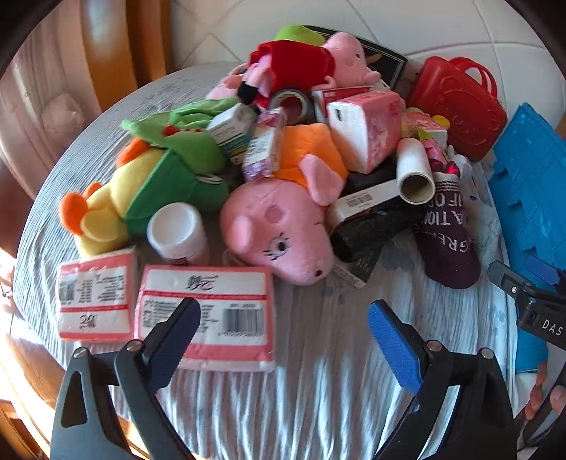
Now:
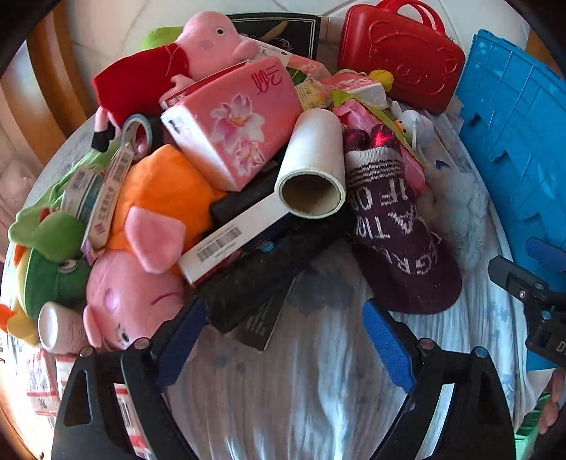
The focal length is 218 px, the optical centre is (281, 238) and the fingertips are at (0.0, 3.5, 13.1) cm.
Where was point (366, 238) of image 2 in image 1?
[434, 225]
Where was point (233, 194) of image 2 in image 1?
[360, 174]
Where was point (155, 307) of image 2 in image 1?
[316, 227]
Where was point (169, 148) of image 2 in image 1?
[326, 127]
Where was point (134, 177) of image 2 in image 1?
[302, 134]
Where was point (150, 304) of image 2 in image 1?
[313, 224]
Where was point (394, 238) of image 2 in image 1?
[452, 225]
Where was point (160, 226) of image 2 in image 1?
[330, 174]
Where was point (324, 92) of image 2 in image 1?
[409, 126]
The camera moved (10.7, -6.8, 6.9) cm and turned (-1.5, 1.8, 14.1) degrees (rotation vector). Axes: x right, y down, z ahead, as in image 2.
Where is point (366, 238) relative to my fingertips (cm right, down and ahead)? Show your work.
Same point in image 1: (434, 225)
Lens distortion: too large to triangulate
Depth ≈ 16.2 cm
Right of the camera ≈ 6.7 cm
Down from the camera ≈ 0.0 cm
Offset = (right, down, depth) - fingertips = (6.7, 0.0, 16.2) - (0.0, 3.5, 13.1) = (6.7, -3.5, 3.1) cm
If I closed now, would that point be between the fingertips? no
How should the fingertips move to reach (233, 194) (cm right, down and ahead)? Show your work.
Same point in image 1: (360, 174)
Lens distortion: too large to triangulate
Depth ≈ 17.3 cm
Right of the camera = (x - centre x) × depth / focal length = (233 - 281) × 17.3 / 218 = -3.8 cm
Down from the camera = (y - centre y) × depth / focal length = (194 - 238) × 17.3 / 218 = -3.5 cm
Offset = (right, down, depth) - fingertips = (-3.8, -3.5, 17.3) - (0.0, 3.5, 13.1) = (-3.8, -7.0, 4.2) cm
If I closed now, would that point be between the fingertips? no
